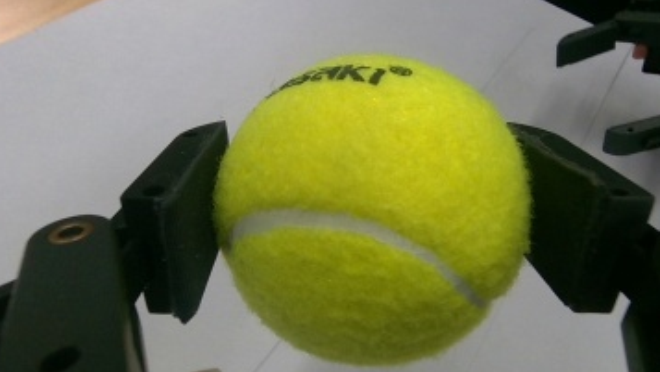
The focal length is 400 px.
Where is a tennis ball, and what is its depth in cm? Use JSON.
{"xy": [372, 187], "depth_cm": 7.0}
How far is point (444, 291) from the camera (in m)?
0.074
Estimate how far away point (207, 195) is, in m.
0.094
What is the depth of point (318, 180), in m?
0.072
